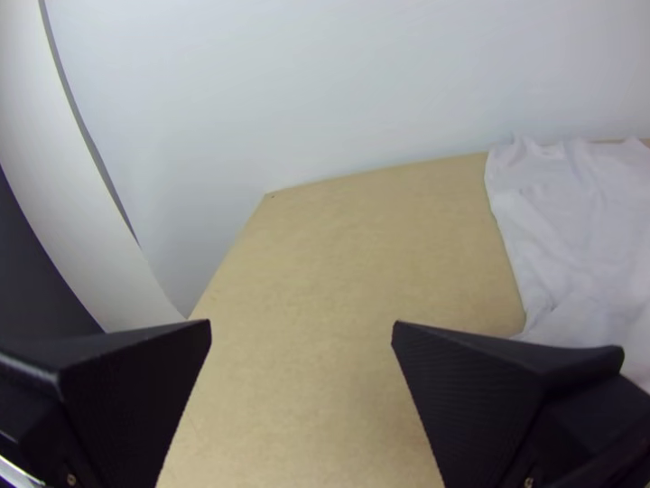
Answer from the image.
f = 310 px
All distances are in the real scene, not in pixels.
Euclidean point (371, 279)–point (487, 254)	4.8 inches
point (385, 467) distance from viewpoint	5.9 inches
point (165, 372) camera distance	2.7 inches
depth margin point (464, 201) over point (350, 444)	8.3 inches
point (487, 254) distance from viewpoint	11.2 inches
distance from camera to point (371, 279)	12.2 inches
depth of point (340, 280)	12.6 inches
